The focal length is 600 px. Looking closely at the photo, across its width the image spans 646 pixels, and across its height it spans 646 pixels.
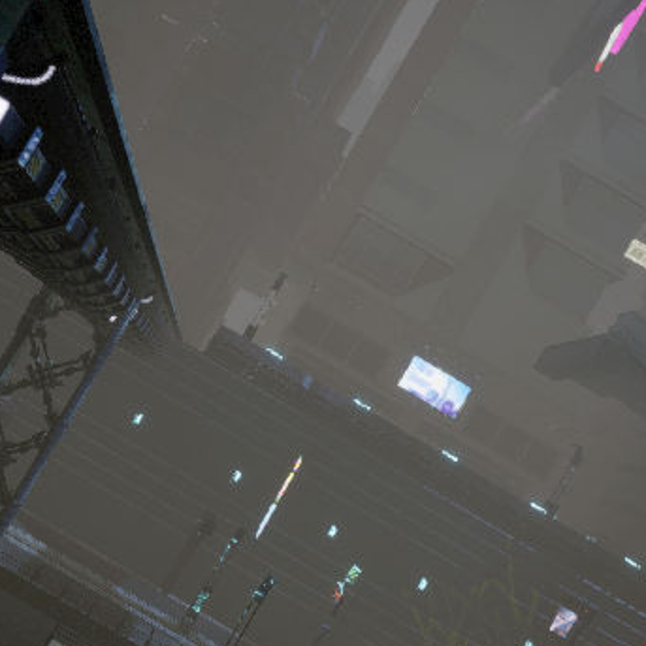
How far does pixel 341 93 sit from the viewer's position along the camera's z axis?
189 feet

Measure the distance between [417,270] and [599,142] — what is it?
17735 mm

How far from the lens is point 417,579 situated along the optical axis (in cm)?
3248

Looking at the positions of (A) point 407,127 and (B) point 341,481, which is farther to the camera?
(A) point 407,127

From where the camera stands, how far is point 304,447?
1269 inches

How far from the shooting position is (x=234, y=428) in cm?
3166

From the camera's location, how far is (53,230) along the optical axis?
33.3 ft

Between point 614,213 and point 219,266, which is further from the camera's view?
point 614,213

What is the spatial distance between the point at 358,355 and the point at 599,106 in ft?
92.5

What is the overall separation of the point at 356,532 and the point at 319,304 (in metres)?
21.4

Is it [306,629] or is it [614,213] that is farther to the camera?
[614,213]

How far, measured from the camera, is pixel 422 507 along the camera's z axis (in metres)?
33.0

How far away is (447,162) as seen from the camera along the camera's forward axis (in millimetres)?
53220

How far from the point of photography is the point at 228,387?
3198 cm

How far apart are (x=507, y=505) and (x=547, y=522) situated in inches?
98.9

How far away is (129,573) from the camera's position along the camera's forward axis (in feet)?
94.2

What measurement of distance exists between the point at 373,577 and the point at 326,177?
34777 mm

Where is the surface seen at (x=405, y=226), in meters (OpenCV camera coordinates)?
(6.10, -7.21, 51.75)

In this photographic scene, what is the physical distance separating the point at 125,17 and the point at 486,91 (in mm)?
28878

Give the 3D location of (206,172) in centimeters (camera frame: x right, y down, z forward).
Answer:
(-932, -1141, 4813)

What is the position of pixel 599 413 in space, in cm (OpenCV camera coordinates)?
(2373, 848, 5769)

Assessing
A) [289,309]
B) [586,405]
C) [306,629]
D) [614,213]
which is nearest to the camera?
[306,629]

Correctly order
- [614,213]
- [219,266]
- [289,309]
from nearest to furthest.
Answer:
[219,266] → [614,213] → [289,309]
